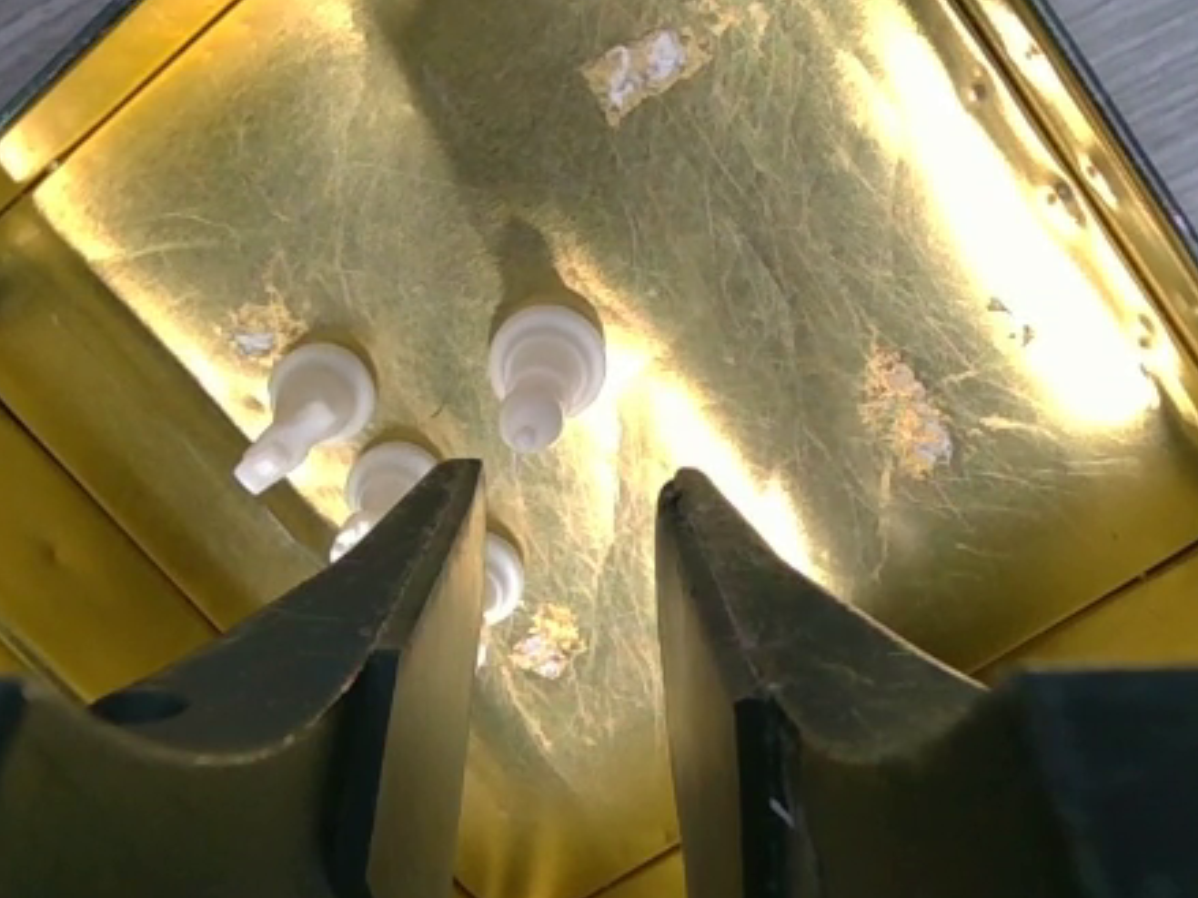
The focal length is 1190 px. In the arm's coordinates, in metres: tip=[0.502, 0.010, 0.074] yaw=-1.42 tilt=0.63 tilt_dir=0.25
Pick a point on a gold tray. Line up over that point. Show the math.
Gold tray: at (604, 45)
Spot straight below the gripper: (584, 402)
Error right in the picture ≈ 0.003 m
Error up in the picture ≈ 0.054 m
Picture right, in the arm's axes = (cos(yaw), sin(yaw)) = (cos(-1.42), sin(-1.42)) = (0.150, -0.989)
Picture up, in the arm's axes = (-sin(yaw), cos(yaw)) = (0.989, 0.150)
Move = error right * picture right + error up * picture up = 0.003 * (0.150, -0.989) + 0.054 * (0.989, 0.150) = (0.054, 0.005) m
New position = tip + move = (0.502, 0.010) + (0.054, 0.005) = (0.556, 0.015) m
Length of the move = sqrt(0.054^2 + 0.005^2) = 0.054 m
Lined up before moving (within 0.02 m)? 0.054 >= 0.02, so no
